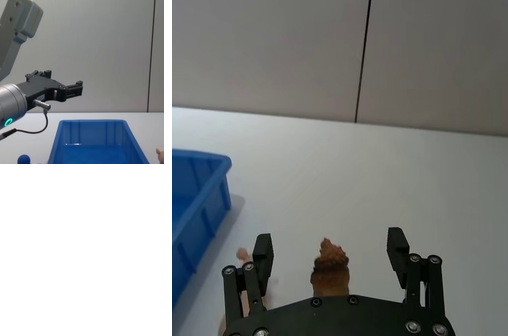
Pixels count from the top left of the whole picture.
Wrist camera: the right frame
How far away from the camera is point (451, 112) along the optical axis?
0.550 meters

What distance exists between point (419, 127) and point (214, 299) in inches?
18.74

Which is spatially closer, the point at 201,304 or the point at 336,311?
the point at 336,311

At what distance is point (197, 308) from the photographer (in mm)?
252

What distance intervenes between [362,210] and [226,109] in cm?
39.0

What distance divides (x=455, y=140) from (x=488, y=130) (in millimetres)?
83

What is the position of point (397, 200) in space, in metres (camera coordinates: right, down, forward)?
(0.082, 0.046, 0.399)

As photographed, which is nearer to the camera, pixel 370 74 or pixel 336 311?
pixel 336 311

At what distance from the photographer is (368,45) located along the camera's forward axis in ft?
1.598

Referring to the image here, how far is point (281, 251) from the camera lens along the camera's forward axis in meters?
0.314

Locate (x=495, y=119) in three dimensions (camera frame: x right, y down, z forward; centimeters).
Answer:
(30.1, -9.4, 55.1)

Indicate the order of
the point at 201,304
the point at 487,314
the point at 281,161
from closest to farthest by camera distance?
the point at 201,304, the point at 487,314, the point at 281,161

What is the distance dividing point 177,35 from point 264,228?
417 millimetres

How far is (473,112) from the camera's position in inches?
21.50

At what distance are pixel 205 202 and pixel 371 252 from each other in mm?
192

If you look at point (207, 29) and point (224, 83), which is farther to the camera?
point (224, 83)

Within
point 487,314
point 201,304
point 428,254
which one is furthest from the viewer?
point 428,254

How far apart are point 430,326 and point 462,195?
351mm

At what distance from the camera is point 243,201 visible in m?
0.371

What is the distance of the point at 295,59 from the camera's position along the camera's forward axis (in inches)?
20.07

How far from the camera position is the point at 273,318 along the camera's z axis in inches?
4.10

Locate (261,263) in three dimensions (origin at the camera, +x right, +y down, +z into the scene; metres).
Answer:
(-0.045, 0.054, 0.153)

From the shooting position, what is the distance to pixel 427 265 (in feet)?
0.495
